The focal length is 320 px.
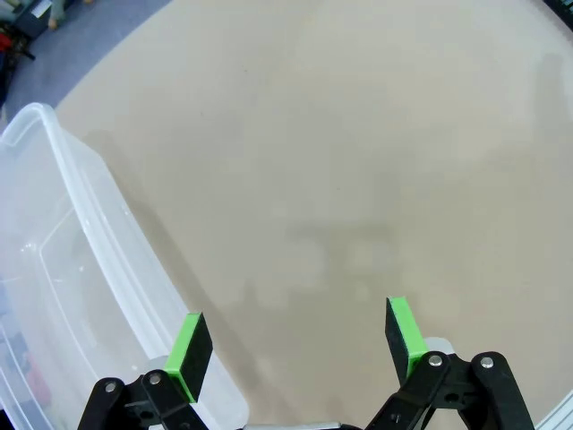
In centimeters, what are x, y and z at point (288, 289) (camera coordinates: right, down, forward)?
(0.1, 5.5, 25.2)

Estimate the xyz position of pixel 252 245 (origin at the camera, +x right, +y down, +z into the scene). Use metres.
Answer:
(-0.027, 0.020, 0.261)

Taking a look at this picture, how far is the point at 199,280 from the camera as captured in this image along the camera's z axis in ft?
0.870

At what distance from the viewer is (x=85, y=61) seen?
1228 mm

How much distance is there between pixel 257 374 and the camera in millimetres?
248

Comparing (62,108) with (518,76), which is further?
(62,108)

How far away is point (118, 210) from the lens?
253 mm

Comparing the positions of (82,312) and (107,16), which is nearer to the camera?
(82,312)

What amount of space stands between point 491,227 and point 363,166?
0.395 feet

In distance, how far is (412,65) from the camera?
256 mm

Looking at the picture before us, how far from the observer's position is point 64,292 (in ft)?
0.948

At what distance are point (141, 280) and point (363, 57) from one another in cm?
26.2

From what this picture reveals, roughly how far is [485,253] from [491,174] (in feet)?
0.221

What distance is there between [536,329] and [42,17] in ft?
7.852

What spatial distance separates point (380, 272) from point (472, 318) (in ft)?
0.289

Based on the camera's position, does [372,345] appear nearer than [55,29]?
Yes

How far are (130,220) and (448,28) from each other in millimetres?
356

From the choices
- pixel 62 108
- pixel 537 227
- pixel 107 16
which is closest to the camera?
pixel 537 227

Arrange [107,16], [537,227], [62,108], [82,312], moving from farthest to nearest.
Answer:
[107,16]
[62,108]
[82,312]
[537,227]

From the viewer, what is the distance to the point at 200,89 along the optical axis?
28.8 centimetres

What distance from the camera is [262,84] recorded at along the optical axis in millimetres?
277

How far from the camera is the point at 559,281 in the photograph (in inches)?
8.33

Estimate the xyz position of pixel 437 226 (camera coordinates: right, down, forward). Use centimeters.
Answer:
(11.9, 0.5, 23.8)
